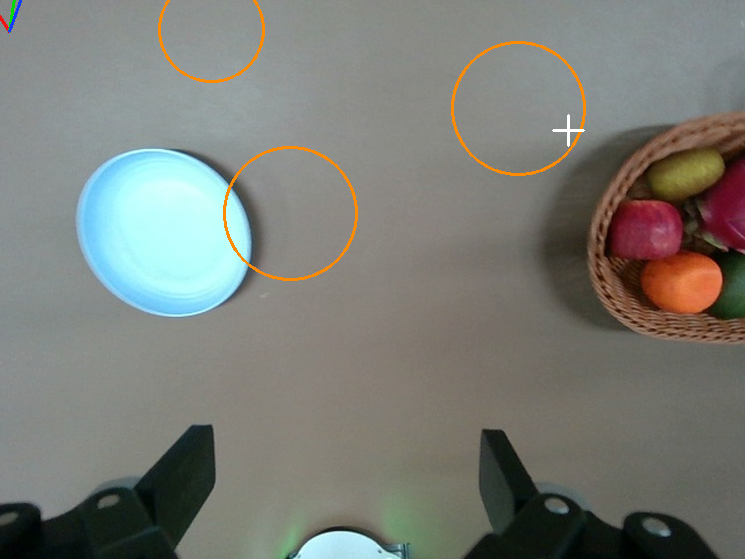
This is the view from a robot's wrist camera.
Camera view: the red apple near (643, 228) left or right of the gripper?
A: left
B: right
B
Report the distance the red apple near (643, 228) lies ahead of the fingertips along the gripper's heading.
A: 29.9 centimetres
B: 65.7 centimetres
A
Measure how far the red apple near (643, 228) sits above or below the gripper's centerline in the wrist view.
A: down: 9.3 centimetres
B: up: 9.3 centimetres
B
